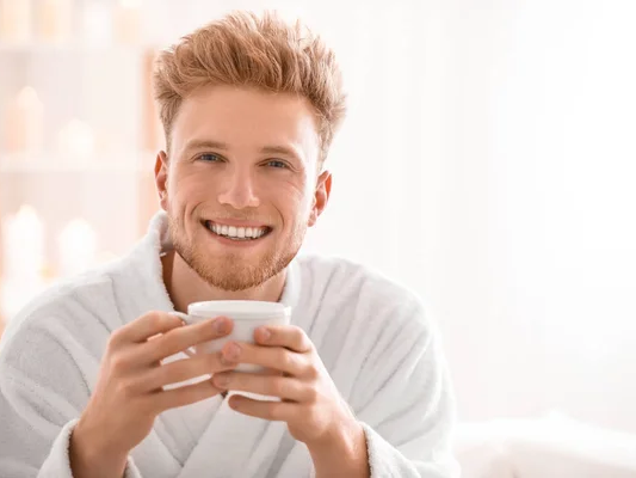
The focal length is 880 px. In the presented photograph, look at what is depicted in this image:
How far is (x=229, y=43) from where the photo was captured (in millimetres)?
1581

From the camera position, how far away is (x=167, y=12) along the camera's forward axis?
3900 mm

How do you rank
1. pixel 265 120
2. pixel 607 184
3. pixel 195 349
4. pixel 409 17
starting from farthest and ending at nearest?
pixel 409 17
pixel 607 184
pixel 265 120
pixel 195 349

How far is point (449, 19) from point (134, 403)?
3.00 meters

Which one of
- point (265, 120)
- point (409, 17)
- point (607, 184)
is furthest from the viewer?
point (409, 17)

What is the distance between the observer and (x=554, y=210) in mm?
3421

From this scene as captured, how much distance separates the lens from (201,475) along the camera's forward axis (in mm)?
1547

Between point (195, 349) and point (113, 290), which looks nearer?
point (195, 349)

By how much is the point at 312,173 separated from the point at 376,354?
373 millimetres

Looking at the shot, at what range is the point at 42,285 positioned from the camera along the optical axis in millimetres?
3365

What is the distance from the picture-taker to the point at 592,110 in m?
3.28

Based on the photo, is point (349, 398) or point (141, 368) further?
point (349, 398)

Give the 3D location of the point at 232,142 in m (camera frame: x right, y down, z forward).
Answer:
(-0.15, -0.16, 1.50)

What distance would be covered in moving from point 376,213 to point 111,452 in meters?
2.73

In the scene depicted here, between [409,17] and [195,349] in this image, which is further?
[409,17]

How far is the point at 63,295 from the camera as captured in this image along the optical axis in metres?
1.59

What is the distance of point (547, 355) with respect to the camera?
3.44 metres

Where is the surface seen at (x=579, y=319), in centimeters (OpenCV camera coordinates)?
(97, 30, 328)

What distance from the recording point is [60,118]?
4.04m

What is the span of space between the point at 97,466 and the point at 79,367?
304mm

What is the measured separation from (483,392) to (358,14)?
1724 mm

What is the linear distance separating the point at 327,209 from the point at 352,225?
132 mm

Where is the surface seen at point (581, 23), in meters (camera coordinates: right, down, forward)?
(0.99, -0.81, 3.32)
